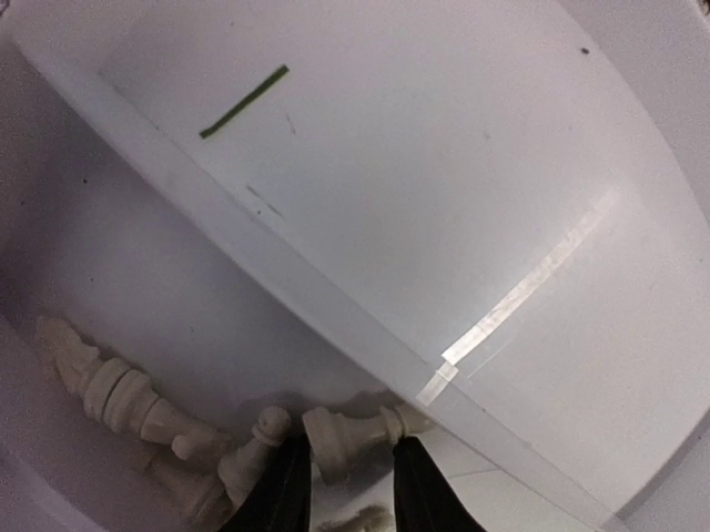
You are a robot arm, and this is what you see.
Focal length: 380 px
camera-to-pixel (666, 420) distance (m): 0.104
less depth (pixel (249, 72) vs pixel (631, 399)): pixel (249, 72)
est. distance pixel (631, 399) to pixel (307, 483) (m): 0.109
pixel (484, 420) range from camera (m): 0.096
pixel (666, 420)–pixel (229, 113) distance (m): 0.181
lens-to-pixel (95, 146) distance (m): 0.078
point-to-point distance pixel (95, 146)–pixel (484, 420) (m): 0.128
